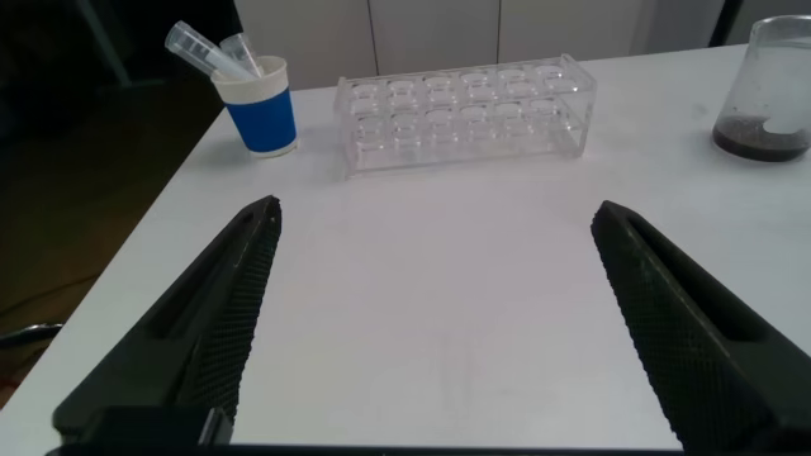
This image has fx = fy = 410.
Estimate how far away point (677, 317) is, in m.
0.082
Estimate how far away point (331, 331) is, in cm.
27.8
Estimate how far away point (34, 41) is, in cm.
262.1
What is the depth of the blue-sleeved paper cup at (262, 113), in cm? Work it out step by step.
Real span ≈ 8.5 cm
Edge pixels: (251, 79), (276, 154)
Span in the image = √((276 − 251)² + (154 − 79)²) = 79 px
Distance = focal length × real span ÷ span in the image = 410 × 8.5 ÷ 79 = 44.1 cm
